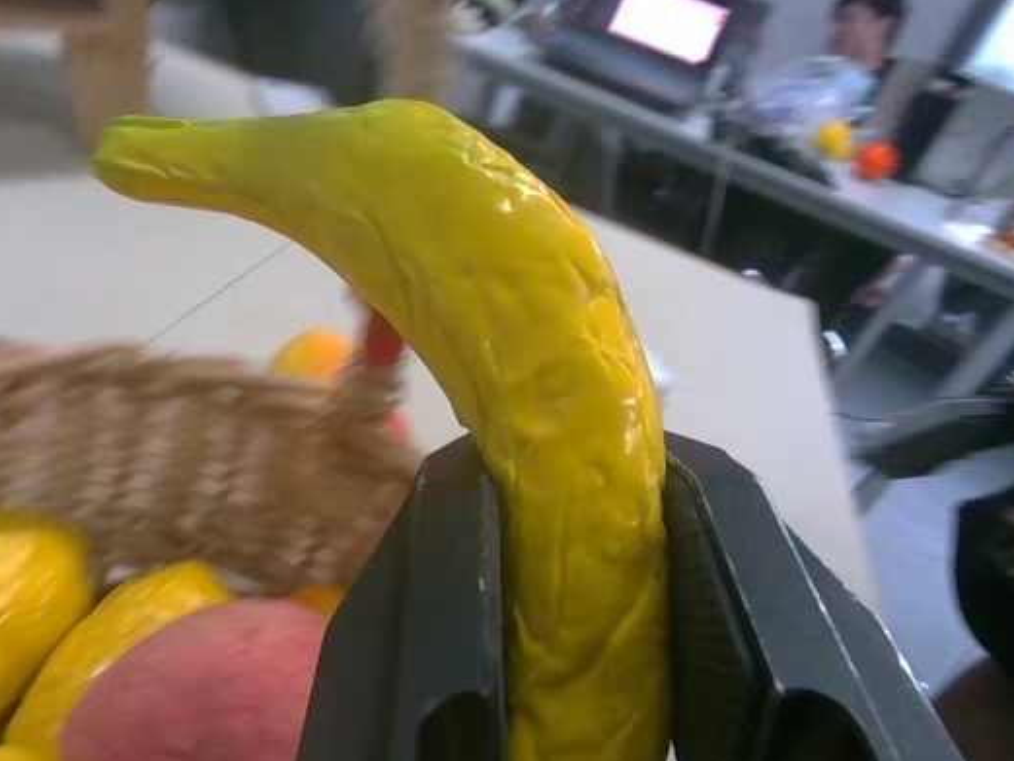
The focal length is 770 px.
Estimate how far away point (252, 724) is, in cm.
15.4
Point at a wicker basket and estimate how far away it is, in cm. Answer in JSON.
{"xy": [148, 466], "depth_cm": 24.4}
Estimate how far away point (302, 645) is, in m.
0.17
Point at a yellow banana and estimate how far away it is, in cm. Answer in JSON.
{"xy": [508, 419], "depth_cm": 8.0}
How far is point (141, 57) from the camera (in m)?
0.55
